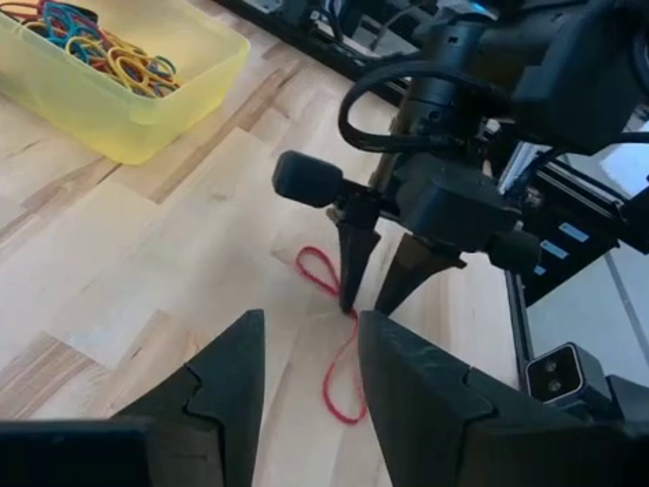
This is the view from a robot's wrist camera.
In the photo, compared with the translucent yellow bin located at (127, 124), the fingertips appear lower.
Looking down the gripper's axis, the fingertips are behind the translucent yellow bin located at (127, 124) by 22.7cm.
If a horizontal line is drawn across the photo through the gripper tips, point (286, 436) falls below it.
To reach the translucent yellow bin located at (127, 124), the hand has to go left.
